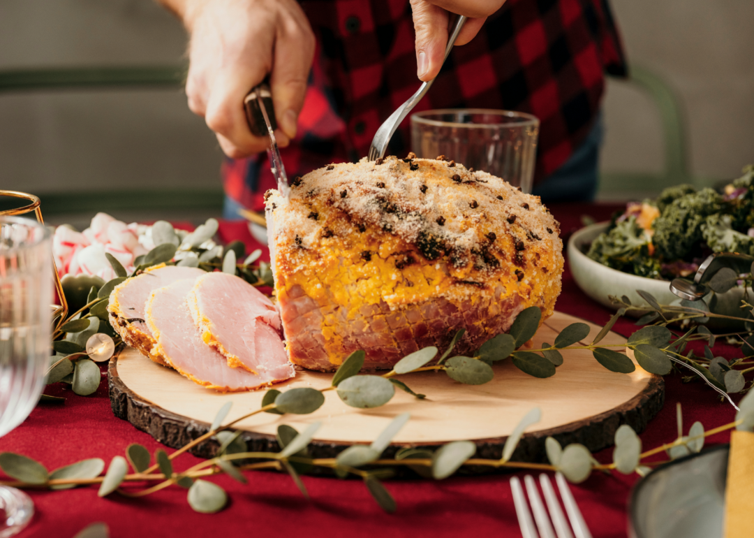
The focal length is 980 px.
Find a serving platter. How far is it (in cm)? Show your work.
Location: (432, 418)
Edge pixels: (115, 411), (662, 403)
Apparent span = √((662 - 115)² + (411 - 403)²) = 547 px
Actual span ≈ 31.9 cm
Depth = focal length × actual span / apparent span = 980 × 31.9 / 547 = 57.2 cm
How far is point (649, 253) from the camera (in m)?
0.775
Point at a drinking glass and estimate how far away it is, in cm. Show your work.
Location: (480, 140)
Edge pixels: (411, 125), (535, 152)
Apparent span = √((535 - 411)² + (152 - 125)²) = 127 px
Actual span ≈ 11.0 cm
Depth = focal length × actual span / apparent span = 980 × 11.0 / 127 = 84.9 cm
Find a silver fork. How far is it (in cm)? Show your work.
Location: (409, 104)
Edge pixels: (370, 160), (465, 18)
Apparent span = √((465 - 370)² + (160 - 18)²) = 171 px
Actual span ≈ 11.8 cm
Depth = focal length × actual span / apparent span = 980 × 11.8 / 171 = 67.6 cm
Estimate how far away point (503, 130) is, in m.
0.838
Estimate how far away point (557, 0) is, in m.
1.046
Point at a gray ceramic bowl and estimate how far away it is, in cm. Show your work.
Location: (629, 284)
Edge pixels: (568, 258), (742, 326)
Apparent span = √((742 - 568)² + (326 - 258)²) = 187 px
Actual span ≈ 14.1 cm
Depth = focal length × actual span / apparent span = 980 × 14.1 / 187 = 73.9 cm
